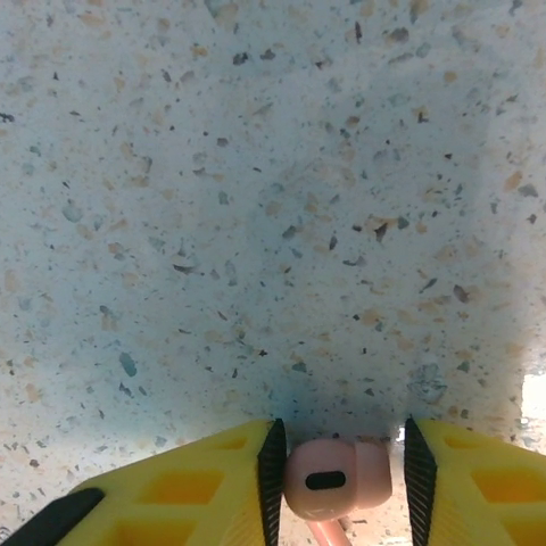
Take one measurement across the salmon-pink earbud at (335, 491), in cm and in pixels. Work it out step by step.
Physical size ≈ 2.0 cm
Opposite edges: (284, 491), (390, 491)
Size in pixels = 390 - 284 = 106 px
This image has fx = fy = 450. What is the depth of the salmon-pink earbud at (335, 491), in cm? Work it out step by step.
Depth = focal length × physical size / size in pixels = 450 × 2.0 / 106 = 8.5 cm
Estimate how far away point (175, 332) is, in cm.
9.3
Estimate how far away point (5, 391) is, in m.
0.10
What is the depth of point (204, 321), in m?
0.09
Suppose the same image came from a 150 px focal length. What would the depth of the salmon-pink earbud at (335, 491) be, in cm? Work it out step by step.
Depth = focal length × physical size / size in pixels = 150 × 2.0 / 106 = 2.8 cm
